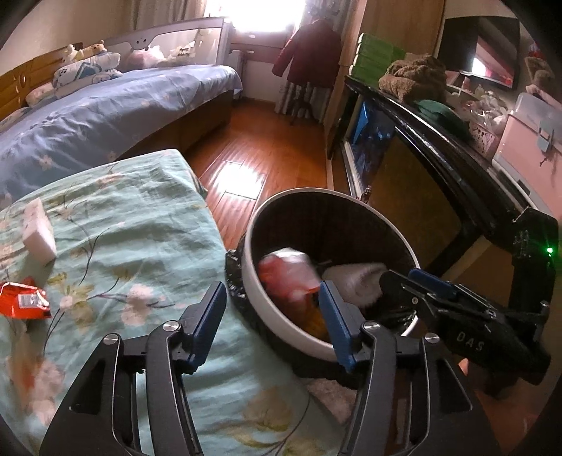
(1) Tell me the distance from the viewpoint to the spot at <393, 68>. I need it in mm.
Solution: 653
(2) Can you tell if the spot at <369, 196> is closer to the camera than the spot at <281, 398>?
Solution: No
(3) What distance separates the spot at <291, 187> from the camera? I need it in mm.
Solution: 1191
(4) Given the spot at <287, 416> and the spot at <398, 155>, return the one closer to the camera.
Solution: spot at <287, 416>
(5) So how far away from us is the spot at <179, 186> in this picture? I need it in mm.
Solution: 267
(6) How far apart are the spot at <179, 186> and the spot at <369, 196> in real space, point to point? I need it in mm.
Solution: 475
(7) What's the straight distance from the spot at <291, 187> over to the spot at <398, 155>? I need it in mm.
Solution: 812
